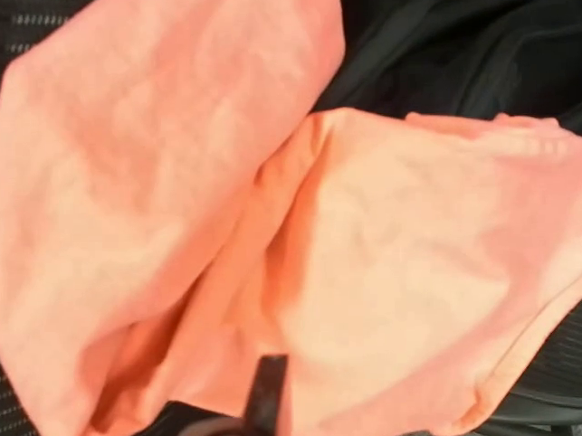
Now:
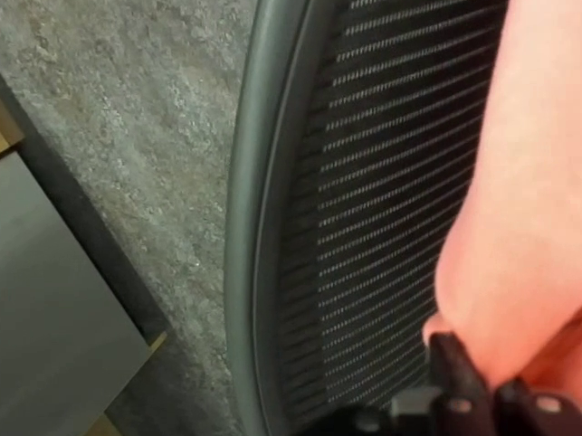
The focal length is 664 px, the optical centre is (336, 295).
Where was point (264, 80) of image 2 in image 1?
out of view
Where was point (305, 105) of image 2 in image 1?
out of view
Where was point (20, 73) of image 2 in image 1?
out of view
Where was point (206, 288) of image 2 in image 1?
out of view
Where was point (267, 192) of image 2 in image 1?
out of view
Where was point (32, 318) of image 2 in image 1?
out of view
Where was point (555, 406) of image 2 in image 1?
on the gripper
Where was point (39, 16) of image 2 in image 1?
out of view
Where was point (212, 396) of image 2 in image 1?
out of view
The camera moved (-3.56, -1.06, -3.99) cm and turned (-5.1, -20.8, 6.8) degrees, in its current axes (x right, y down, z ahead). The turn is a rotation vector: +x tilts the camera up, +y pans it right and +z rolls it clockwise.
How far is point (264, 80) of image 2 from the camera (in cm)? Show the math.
Match in image 1: out of view, so can't triangulate
Depth ≈ 25.7 cm
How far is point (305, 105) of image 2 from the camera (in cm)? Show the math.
Match in image 1: out of view, so can't triangulate
Depth ≈ 26.6 cm
